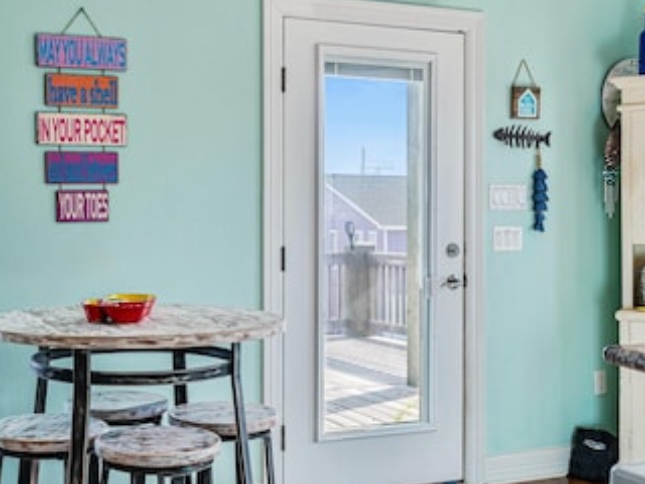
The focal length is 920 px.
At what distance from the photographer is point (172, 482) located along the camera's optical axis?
2.32 metres

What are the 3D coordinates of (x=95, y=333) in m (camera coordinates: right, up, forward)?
(-0.56, -0.23, 2.23)

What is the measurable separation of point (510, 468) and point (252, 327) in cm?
231

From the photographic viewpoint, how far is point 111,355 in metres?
3.46

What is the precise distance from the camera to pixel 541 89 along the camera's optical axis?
4.42 meters

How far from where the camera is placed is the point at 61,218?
335 cm

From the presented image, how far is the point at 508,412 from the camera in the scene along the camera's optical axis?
4.35m

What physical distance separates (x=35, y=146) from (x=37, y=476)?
3.92ft

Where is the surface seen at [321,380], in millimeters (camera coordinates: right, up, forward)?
(-8, -582, 3891)

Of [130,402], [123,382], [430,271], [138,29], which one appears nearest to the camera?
[123,382]

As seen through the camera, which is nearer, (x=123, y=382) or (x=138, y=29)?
(x=123, y=382)

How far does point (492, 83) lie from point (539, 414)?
1.54m

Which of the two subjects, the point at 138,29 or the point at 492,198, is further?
the point at 492,198

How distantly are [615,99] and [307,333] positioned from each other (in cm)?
193

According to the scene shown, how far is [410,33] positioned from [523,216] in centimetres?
100

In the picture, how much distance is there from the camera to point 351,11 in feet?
13.0

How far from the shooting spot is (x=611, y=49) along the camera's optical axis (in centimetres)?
462

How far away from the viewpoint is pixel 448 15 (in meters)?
4.18

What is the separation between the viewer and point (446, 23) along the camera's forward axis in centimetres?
418

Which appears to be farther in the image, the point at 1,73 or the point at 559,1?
the point at 559,1

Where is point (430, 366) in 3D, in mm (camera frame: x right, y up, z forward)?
(471, -551, 4155)

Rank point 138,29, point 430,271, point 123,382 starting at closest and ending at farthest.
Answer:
point 123,382, point 138,29, point 430,271

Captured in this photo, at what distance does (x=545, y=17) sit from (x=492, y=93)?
47 centimetres
